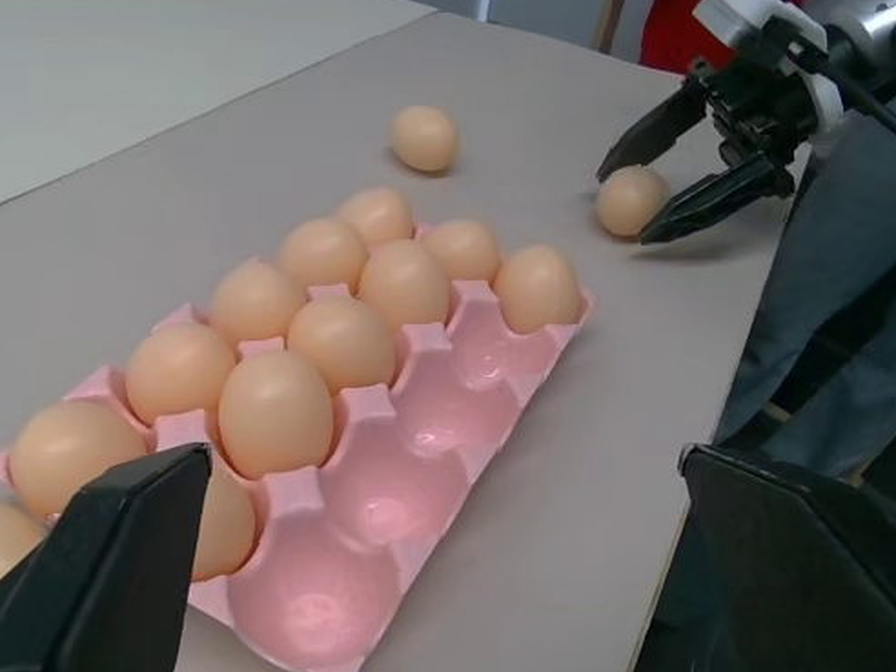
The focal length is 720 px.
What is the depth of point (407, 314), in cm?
28.9
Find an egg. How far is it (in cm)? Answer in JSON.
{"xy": [275, 412], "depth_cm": 23.0}
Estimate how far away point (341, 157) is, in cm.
46.2
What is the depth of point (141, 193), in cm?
40.0
